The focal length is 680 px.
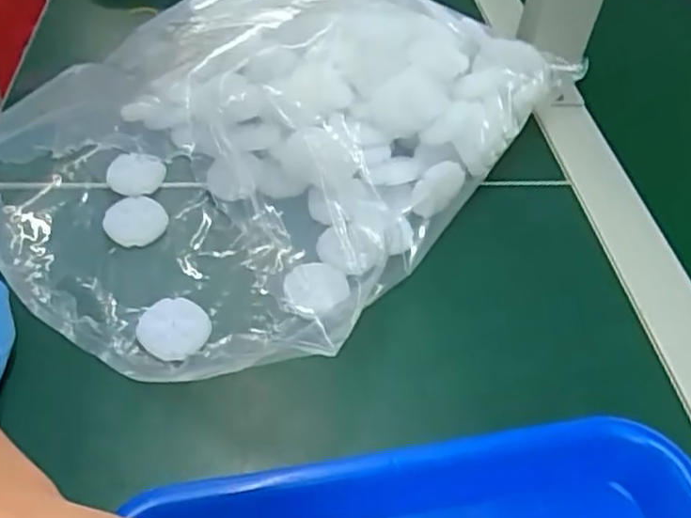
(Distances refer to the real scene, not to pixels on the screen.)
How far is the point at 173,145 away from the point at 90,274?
117mm

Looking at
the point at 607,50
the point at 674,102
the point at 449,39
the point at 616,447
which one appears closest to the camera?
the point at 616,447

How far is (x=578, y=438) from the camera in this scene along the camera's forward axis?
30.2 centimetres

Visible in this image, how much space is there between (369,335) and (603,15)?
0.262 metres

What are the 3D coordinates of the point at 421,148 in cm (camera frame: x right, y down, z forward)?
(4.6, -6.8, 42.7)

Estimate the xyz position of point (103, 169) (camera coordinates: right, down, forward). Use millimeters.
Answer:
(-157, -58, 431)

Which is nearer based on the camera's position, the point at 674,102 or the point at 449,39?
the point at 449,39

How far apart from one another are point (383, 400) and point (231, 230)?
0.134 m

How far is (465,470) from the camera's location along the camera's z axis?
0.959 feet

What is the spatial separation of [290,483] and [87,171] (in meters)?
0.259

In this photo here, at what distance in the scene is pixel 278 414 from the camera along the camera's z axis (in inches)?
13.53

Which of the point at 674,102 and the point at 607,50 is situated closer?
the point at 607,50

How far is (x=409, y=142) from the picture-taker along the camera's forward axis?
0.436 m

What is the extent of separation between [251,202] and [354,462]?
19.5 cm

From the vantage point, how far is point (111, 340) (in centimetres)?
34.1

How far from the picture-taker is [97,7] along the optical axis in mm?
615

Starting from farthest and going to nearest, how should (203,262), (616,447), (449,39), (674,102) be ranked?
(674,102)
(449,39)
(203,262)
(616,447)

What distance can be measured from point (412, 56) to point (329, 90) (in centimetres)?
7.1

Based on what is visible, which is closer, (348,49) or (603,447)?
(603,447)

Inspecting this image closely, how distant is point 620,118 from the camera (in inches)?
20.97

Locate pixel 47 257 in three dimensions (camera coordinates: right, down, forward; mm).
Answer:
(-172, -1, 378)

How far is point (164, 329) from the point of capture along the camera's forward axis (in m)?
0.348

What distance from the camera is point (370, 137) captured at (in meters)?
0.431
